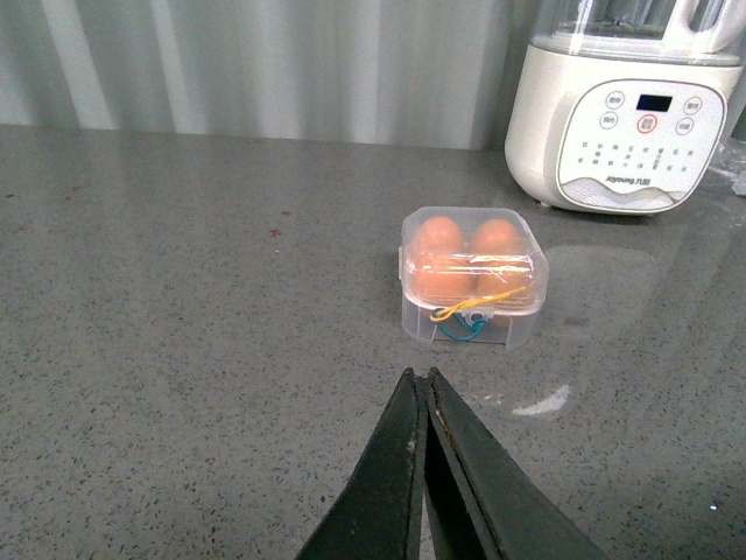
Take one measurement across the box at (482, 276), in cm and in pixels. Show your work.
Physical span ≈ 9.8 cm
Endpoints: (399, 274), (547, 279)
Apparent span = sqrt((547 - 399)^2 + (279 - 274)^2) = 148 px
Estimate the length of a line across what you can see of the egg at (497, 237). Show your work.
Physical span ≈ 3.4 cm
Endpoints: (472, 237), (519, 237)
Apparent span = 519 - 472 = 47 px
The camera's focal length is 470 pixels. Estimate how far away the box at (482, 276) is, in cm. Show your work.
Distance = focal length * physical span / apparent span = 470 * 9.8 / 148 = 31.1 cm
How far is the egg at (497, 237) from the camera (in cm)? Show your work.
Distance = focal length * physical span / apparent span = 470 * 3.4 / 47 = 34.0 cm
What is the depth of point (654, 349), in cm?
33.2
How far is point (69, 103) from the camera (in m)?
0.735
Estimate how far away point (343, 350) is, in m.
0.314
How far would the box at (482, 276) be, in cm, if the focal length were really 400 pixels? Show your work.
Distance = focal length * physical span / apparent span = 400 * 9.8 / 148 = 26.5 cm
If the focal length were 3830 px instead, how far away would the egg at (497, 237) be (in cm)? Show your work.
Distance = focal length * physical span / apparent span = 3830 * 3.4 / 47 = 277.1 cm
